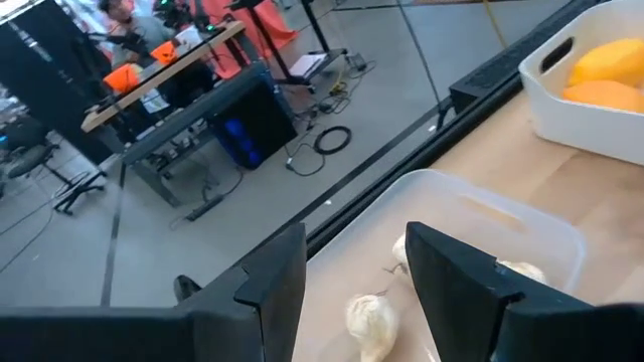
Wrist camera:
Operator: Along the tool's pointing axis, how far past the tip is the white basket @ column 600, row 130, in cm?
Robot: About 18.7 centimeters
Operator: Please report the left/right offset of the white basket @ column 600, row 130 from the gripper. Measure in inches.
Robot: Right 9.1 inches
